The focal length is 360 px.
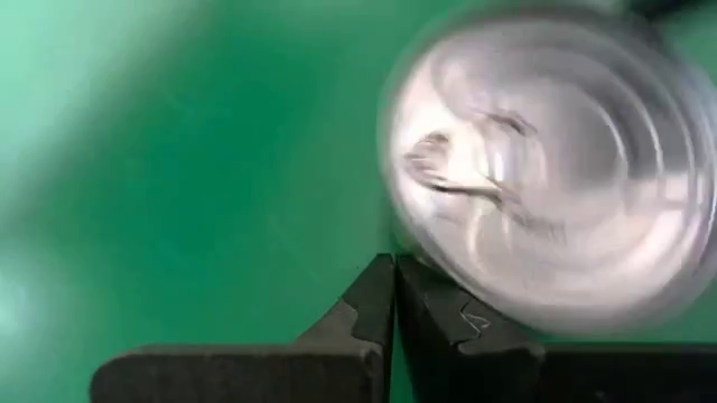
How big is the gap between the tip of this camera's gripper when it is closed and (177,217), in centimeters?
8.7

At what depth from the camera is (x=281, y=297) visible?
0.406 feet

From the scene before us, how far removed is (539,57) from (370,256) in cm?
7.5

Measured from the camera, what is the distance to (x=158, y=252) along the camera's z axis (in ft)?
0.441

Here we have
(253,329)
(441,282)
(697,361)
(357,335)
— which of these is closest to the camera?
(697,361)

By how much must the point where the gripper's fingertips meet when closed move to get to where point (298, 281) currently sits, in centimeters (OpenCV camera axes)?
(-3.2, 0.7, 1.5)

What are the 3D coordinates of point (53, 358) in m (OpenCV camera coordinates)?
(-0.103, 0.051, 0.120)

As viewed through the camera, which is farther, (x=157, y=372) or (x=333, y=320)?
(x=333, y=320)

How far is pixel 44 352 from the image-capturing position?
0.121 metres

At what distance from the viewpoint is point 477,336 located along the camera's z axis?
2.34 inches

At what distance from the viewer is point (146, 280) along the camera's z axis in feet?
0.426

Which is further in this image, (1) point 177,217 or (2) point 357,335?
(1) point 177,217

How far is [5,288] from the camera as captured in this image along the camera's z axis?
0.131m

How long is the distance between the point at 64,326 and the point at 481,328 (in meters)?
0.139

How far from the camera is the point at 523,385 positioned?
38mm

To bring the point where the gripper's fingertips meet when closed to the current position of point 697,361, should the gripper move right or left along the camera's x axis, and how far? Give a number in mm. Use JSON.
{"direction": "right", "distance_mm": 22}

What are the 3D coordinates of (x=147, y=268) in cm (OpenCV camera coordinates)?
(-7.8, 2.3, 13.2)

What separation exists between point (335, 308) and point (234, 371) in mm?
36

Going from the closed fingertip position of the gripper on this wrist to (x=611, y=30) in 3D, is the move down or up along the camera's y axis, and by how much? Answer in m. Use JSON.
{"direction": "up", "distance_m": 0.065}

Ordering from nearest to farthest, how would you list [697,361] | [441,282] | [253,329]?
[697,361]
[441,282]
[253,329]

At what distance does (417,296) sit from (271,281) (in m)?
0.065

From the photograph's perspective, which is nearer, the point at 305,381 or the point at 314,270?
the point at 305,381

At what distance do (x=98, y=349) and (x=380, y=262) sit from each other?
0.102 metres

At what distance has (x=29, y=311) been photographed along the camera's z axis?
0.127 metres

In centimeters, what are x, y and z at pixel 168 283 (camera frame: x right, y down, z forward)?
(-6.9, 2.8, 13.0)

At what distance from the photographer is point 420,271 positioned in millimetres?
91

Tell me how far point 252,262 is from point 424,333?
0.252 ft
